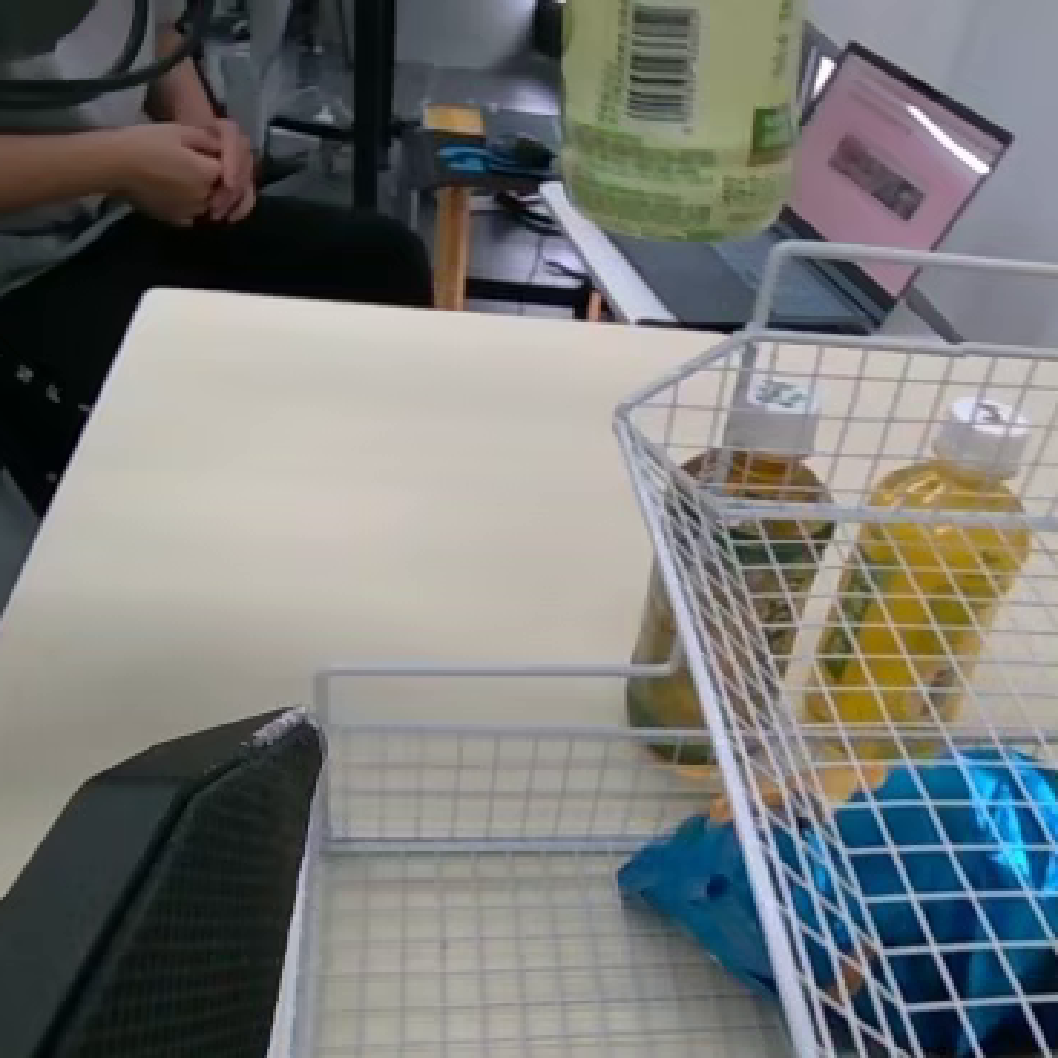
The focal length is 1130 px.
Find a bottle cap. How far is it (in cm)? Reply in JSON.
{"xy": [984, 438], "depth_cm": 37.2}
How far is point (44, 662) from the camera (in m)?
0.44
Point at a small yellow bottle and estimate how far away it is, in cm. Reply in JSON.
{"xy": [659, 702], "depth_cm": 40.9}
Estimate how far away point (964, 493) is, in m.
0.39
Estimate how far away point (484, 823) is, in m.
0.40
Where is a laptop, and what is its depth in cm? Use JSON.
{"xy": [895, 156], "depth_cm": 120.3}
